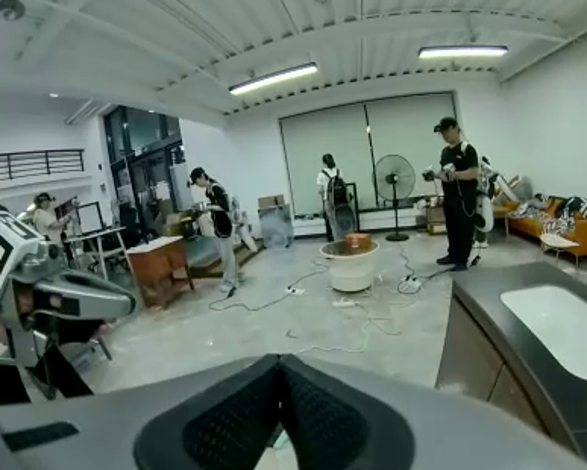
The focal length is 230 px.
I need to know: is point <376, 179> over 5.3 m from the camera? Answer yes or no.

No.

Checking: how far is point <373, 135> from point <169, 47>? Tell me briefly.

Roughly 3.70 m in a straight line.

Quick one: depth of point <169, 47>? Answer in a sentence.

It's roughly 1.87 m from the lens.

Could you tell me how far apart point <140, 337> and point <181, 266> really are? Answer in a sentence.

They're about 1.07 m apart.

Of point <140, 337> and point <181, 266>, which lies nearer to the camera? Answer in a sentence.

The closer one is point <140, 337>.

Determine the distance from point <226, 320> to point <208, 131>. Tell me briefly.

Approximately 4.38 m.

